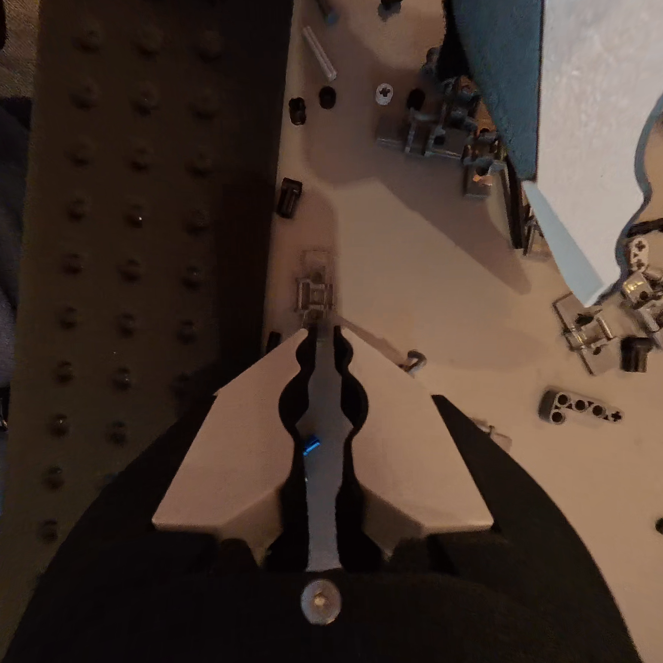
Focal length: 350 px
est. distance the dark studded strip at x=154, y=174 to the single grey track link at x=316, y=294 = 0.079 m
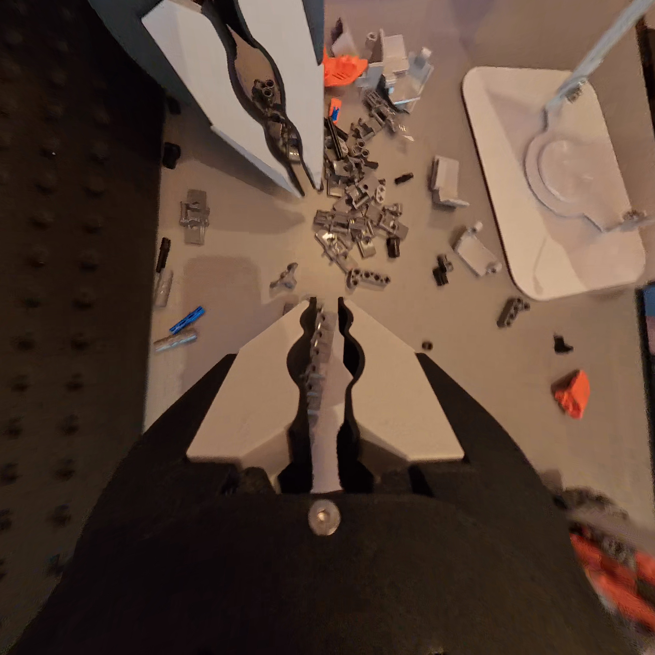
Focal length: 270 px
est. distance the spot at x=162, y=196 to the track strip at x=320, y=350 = 0.151 m
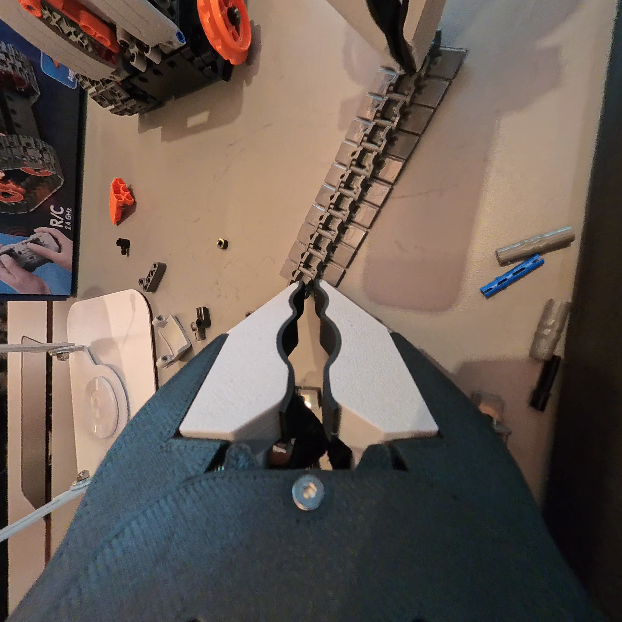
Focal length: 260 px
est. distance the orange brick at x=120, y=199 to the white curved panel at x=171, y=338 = 0.139 m
